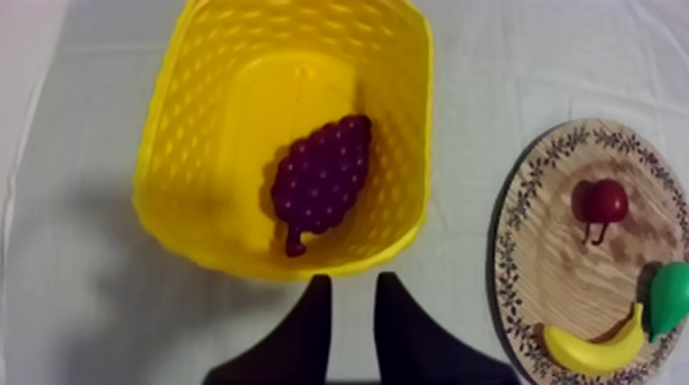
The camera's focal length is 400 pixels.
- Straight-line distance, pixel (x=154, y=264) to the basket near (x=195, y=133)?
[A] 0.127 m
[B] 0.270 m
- A
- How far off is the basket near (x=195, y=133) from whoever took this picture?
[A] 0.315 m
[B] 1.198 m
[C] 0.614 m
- A
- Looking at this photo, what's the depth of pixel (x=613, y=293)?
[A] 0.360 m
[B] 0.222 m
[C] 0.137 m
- A
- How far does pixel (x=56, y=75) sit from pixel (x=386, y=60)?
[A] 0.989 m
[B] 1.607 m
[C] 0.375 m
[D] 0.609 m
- C
